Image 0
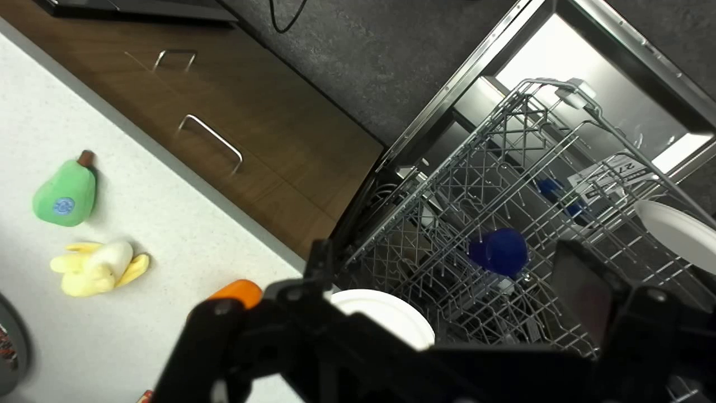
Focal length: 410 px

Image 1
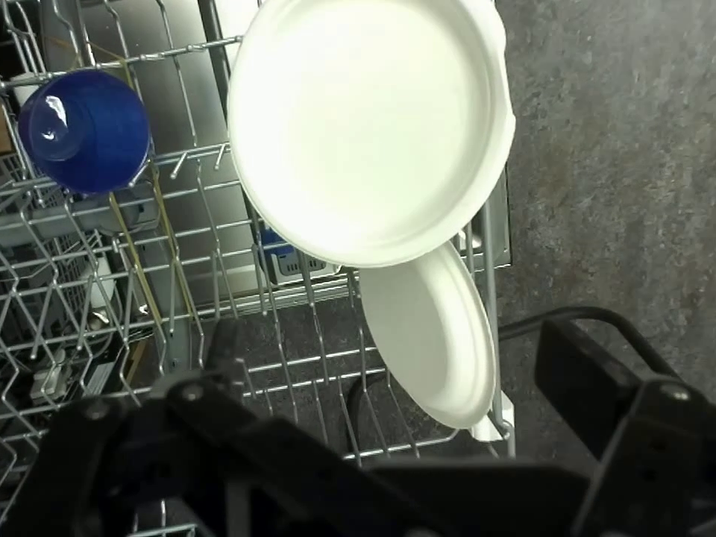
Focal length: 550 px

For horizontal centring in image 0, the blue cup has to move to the left.
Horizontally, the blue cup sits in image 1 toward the left.
